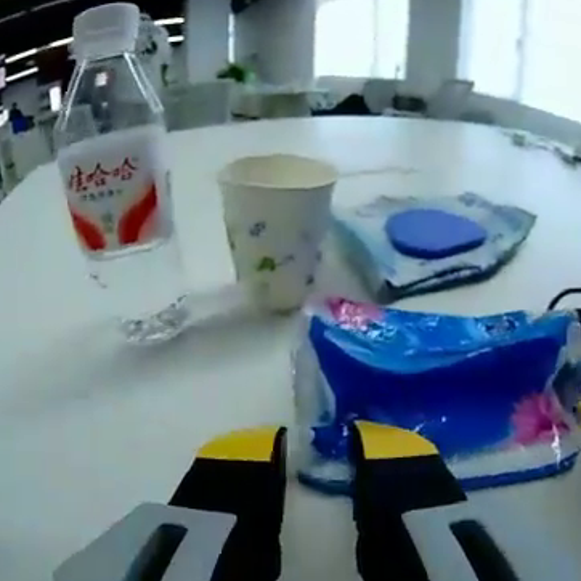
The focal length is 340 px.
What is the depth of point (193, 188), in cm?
40.6
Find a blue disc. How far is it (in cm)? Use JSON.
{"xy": [418, 231], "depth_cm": 27.5}
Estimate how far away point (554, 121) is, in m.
1.721
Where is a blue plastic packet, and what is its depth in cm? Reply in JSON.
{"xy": [491, 387], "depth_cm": 13.0}
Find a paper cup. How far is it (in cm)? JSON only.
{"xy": [278, 195], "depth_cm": 15.5}
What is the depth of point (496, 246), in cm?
27.2
